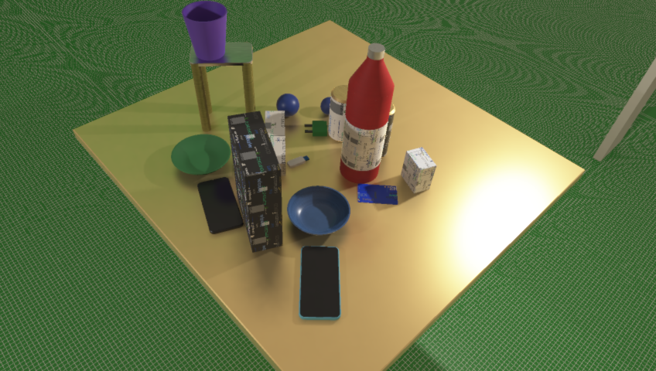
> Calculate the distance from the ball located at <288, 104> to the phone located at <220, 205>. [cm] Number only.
31.9
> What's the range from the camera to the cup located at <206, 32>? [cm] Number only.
97.6
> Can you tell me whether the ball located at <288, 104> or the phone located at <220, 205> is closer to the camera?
phone
